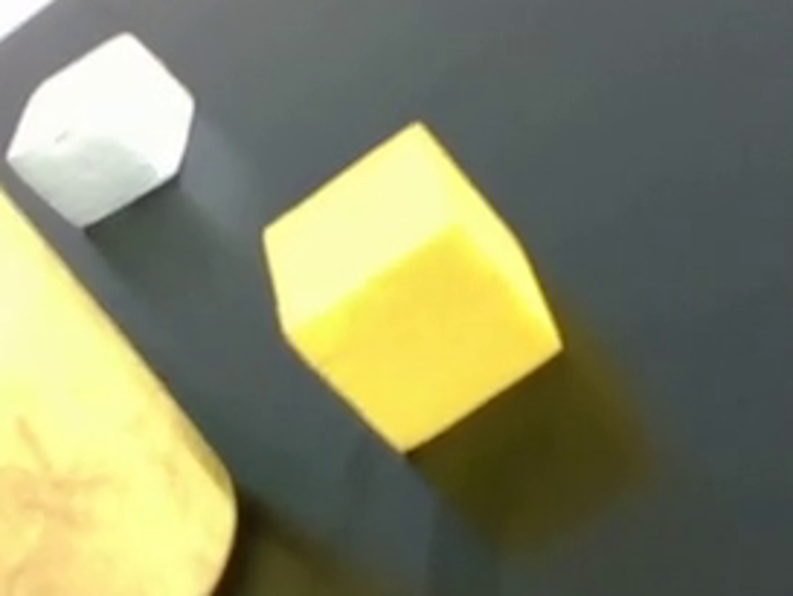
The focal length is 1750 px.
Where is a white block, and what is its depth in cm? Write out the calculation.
Location: (106, 126)
Edge pixels: (40, 197), (168, 70)
Size in the image = √((168 − 40)² + (197 − 70)²) = 180 px
Physical size ≈ 4.8 cm
Depth = focal length × physical size / size in the image = 1750 × 4.8 / 180 = 46.7 cm
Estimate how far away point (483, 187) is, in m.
0.360
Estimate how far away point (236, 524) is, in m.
0.339
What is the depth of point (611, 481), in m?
0.283
